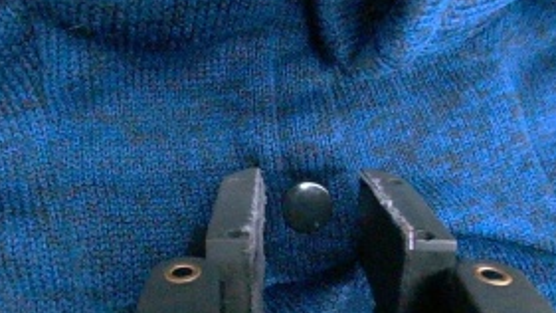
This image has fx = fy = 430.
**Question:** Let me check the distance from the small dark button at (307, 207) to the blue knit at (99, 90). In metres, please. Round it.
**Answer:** 0.06 metres

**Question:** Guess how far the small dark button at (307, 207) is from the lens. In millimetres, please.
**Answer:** 103 millimetres

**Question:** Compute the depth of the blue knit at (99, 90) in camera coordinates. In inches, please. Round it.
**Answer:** 4 inches

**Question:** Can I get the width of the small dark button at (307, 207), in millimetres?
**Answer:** 12 millimetres

